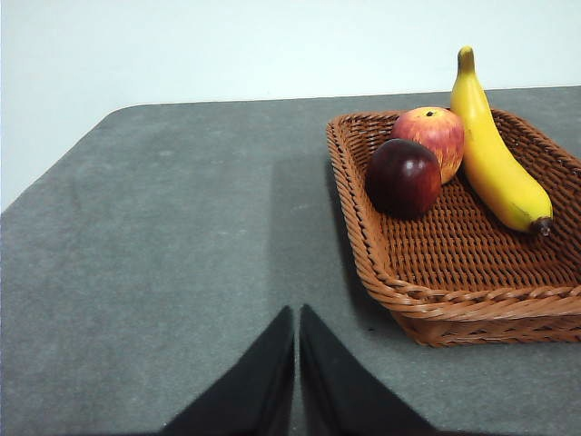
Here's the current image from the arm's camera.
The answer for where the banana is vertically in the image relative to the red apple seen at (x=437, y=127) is down.
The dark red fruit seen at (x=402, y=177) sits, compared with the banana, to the left in the photo.
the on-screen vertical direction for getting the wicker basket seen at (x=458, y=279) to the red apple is up
